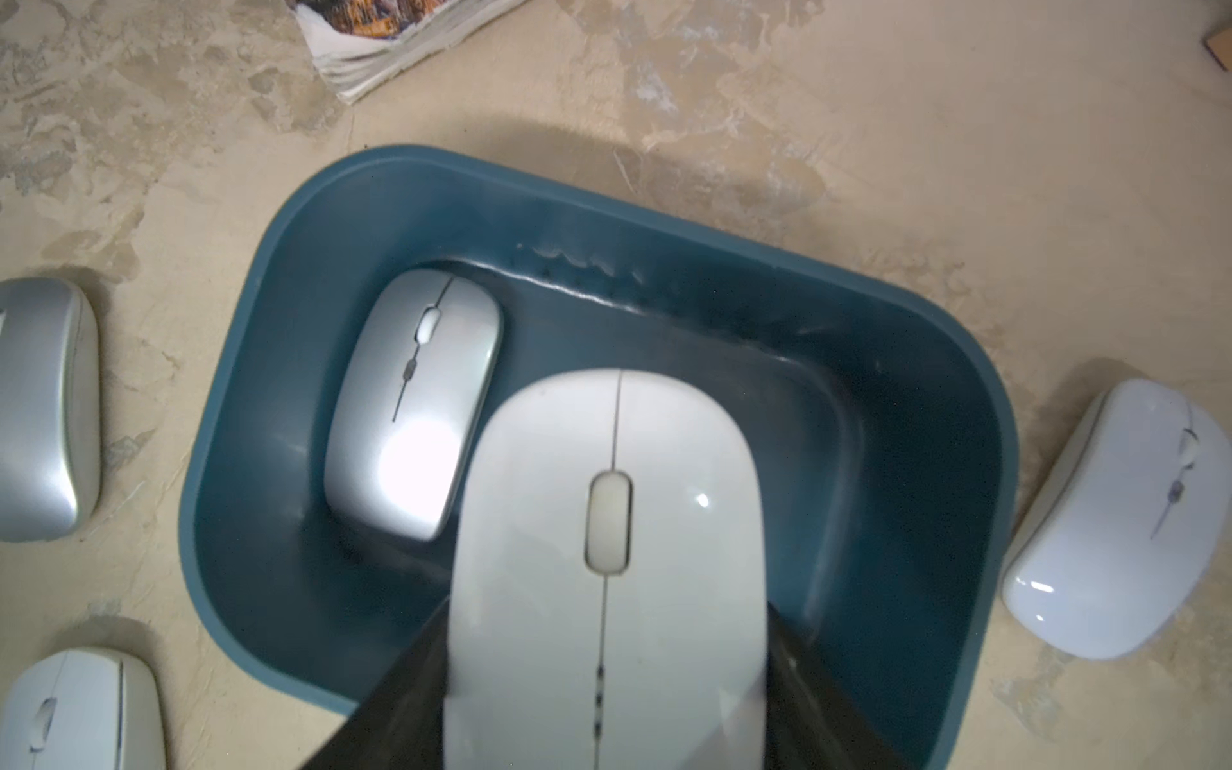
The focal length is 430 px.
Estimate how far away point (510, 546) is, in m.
0.076
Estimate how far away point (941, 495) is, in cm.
15.0
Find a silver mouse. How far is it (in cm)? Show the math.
Pixel: (417, 378)
Edges: (343, 383), (474, 423)
Size in the image = sqrt((474 - 343)**2 + (423 - 383)**2) = 137 px
Physical size ~ 5.7 cm
Depth = focal length * physical size / size in the image = 430 * 5.7 / 137 = 17.9 cm
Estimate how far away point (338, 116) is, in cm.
21.4
